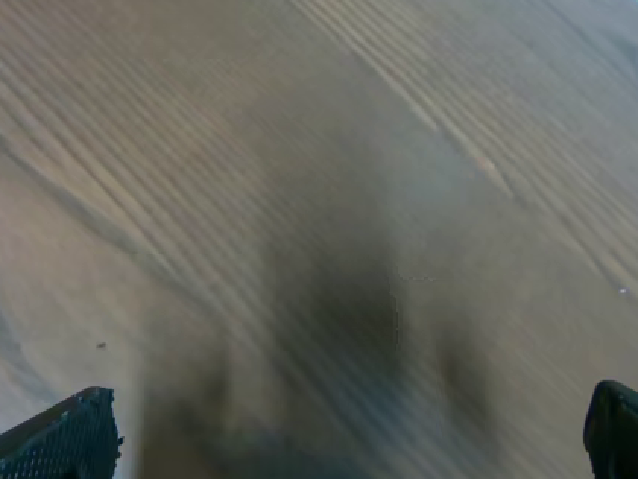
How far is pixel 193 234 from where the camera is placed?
230 millimetres

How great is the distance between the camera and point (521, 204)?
304mm

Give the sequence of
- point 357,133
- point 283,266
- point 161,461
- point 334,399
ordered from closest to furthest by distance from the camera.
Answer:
point 161,461
point 334,399
point 283,266
point 357,133

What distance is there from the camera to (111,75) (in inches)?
10.06

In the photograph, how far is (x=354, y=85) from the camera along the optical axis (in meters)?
0.305

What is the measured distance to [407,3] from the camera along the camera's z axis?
14.18 inches

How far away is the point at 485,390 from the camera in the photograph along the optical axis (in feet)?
0.784

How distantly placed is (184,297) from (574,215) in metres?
0.249

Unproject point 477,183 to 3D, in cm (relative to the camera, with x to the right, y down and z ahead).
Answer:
(9.8, -3.5, 30.0)

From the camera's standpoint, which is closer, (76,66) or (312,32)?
(76,66)

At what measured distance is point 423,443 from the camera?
219mm

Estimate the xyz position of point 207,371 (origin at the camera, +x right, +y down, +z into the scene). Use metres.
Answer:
(-0.046, 0.054, 0.206)

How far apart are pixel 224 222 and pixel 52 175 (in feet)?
0.254

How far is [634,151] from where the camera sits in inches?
14.43

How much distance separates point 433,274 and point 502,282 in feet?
0.143

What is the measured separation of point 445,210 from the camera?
0.282m

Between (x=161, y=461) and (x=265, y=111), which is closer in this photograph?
(x=161, y=461)

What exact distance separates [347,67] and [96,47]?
0.469ft

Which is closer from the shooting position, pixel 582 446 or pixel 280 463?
pixel 280 463

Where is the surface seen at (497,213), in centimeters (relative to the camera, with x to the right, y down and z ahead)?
(10.8, -1.6, 29.3)

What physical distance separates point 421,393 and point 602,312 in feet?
0.443

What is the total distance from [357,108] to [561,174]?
14.9cm

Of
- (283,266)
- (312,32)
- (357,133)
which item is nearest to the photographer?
(283,266)
